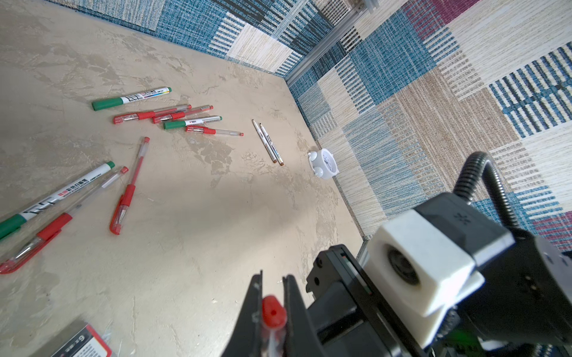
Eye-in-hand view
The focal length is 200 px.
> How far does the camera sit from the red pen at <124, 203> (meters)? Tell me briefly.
The red pen at <124, 203> lies at roughly 0.274 meters from the camera.
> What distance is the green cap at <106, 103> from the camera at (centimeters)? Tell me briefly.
The green cap at <106, 103> has a depth from the camera of 30.7 centimeters.
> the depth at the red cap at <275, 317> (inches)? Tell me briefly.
The range from the camera to the red cap at <275, 317> is 2.7 inches.
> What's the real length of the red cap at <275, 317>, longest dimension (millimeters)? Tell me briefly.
Measured along its longest side, the red cap at <275, 317> is about 12 millimeters.
